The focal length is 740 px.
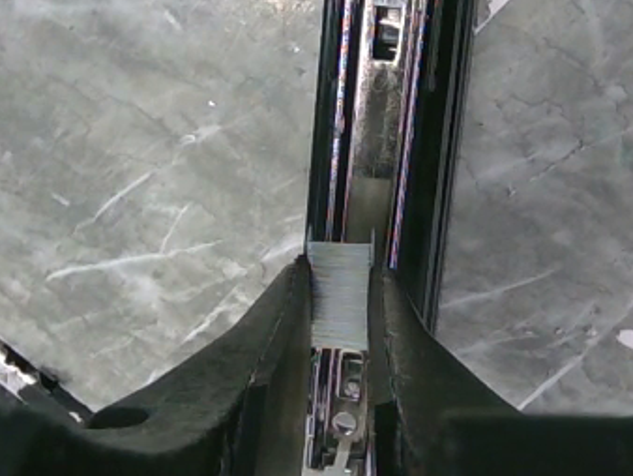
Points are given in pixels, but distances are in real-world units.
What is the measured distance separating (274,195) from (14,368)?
4.16 inches

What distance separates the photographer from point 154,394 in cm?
8.7

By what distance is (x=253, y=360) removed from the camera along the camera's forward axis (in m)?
0.10

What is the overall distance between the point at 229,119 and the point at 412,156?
0.182ft

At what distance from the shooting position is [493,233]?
18.1cm

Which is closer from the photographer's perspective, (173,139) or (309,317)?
(309,317)

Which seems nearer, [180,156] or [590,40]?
[590,40]

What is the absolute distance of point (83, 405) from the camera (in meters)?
0.24

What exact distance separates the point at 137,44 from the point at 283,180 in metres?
0.05

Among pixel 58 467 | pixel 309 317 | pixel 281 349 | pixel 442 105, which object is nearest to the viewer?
pixel 58 467

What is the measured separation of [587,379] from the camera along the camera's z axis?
193 millimetres

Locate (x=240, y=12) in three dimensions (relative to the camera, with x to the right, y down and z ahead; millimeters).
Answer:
(-18, -53, 172)

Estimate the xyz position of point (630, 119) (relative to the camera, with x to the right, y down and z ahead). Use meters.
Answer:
(0.072, -0.027, 0.162)

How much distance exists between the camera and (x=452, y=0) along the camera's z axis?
0.15 m

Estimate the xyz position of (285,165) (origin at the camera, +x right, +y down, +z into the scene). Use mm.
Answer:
(-8, -18, 186)

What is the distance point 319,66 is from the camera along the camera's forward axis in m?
0.17

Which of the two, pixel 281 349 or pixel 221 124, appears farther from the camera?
pixel 221 124

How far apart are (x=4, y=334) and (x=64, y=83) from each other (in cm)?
8.4

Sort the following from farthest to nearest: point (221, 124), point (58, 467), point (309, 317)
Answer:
1. point (221, 124)
2. point (309, 317)
3. point (58, 467)

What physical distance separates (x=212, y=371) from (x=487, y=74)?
10.5 cm

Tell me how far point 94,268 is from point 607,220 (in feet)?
0.46

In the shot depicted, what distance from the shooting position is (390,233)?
153 mm

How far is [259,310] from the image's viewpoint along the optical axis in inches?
4.62
